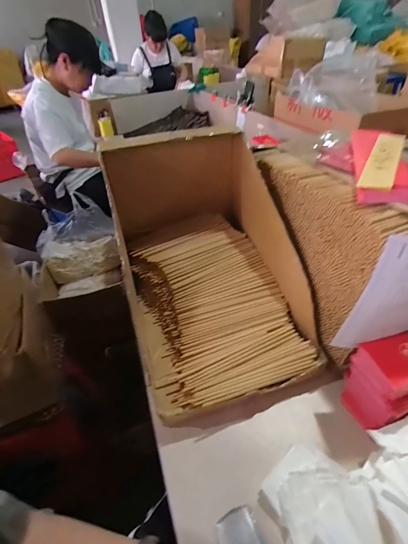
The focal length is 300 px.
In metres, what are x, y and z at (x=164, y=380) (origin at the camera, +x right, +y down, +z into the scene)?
(-0.075, 0.205, 0.574)

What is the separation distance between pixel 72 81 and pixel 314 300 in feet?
4.413

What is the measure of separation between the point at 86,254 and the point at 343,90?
3.409 feet

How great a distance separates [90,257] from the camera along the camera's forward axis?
3.614ft

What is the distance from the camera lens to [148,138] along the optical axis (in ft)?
2.239

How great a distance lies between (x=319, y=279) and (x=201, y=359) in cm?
27.0

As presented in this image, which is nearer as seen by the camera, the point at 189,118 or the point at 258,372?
the point at 258,372

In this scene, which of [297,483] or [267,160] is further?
[267,160]

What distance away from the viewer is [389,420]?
1.493 ft

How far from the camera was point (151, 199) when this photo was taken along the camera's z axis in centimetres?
75.0

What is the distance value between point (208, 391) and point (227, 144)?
553mm

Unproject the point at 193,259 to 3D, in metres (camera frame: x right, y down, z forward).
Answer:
(-0.024, -0.029, 0.711)

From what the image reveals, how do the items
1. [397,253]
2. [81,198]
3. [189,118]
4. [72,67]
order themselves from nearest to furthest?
[397,253]
[81,198]
[72,67]
[189,118]

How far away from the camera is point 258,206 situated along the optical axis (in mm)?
713

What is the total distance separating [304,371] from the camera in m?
0.552

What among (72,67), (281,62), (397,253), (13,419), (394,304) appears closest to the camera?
(397,253)

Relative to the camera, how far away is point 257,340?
1.971 feet

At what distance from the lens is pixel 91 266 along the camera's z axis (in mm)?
1115

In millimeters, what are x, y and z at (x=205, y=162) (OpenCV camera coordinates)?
(3, -267, 742)

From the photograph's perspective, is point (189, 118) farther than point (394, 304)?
Yes

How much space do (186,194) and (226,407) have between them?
0.510 metres

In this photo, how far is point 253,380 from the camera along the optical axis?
54.0 centimetres

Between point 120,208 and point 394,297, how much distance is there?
0.579m
